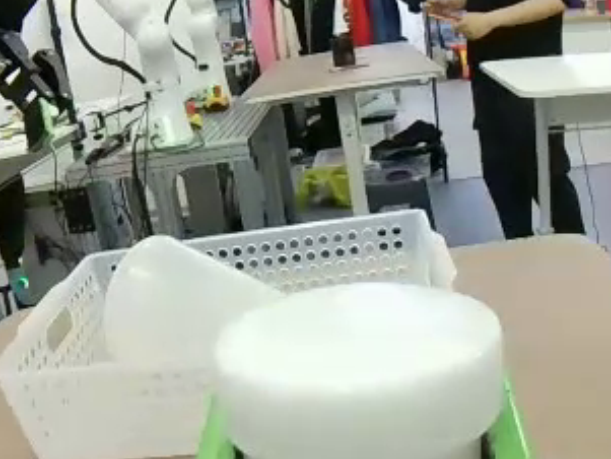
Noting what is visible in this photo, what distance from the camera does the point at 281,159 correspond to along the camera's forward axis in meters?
2.953

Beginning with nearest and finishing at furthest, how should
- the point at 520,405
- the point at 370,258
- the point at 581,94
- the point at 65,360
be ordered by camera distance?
the point at 520,405
the point at 65,360
the point at 370,258
the point at 581,94

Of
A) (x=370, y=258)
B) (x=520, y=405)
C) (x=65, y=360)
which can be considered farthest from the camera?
(x=370, y=258)

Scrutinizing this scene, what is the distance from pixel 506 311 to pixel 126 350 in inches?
11.30

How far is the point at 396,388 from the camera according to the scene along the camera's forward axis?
0.349 feet

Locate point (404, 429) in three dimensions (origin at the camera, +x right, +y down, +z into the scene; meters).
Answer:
(0.015, 0.030, 0.107)

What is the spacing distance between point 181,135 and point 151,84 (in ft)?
0.613

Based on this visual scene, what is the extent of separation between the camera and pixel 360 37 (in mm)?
3888

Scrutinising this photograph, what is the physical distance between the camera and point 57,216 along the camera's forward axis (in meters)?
2.976

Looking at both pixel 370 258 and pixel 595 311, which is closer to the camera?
pixel 595 311

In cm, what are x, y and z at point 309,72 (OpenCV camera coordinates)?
(1.1, -55.3, 254.1)

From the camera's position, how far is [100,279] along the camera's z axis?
59.8cm

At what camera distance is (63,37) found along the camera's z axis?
8.214 feet

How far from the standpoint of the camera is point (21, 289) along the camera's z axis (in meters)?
2.942

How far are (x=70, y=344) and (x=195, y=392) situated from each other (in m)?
0.164

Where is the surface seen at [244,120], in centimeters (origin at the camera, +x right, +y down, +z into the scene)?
(-21.1, -37.3, 249.6)

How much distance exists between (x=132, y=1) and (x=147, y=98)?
0.311m

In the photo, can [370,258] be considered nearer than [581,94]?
Yes

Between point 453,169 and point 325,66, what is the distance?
1.724m

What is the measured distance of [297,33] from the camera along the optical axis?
4.018m

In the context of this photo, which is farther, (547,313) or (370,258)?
(370,258)

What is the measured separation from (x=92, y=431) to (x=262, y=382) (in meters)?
0.357

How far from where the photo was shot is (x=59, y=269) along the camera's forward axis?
10.158 ft
